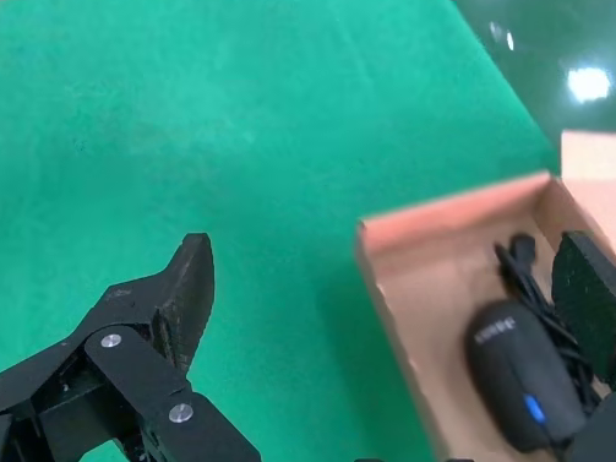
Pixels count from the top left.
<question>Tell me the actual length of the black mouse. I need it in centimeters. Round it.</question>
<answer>10 centimeters</answer>
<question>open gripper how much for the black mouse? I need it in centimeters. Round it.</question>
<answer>6 centimeters</answer>
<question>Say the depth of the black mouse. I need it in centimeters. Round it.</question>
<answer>36 centimeters</answer>
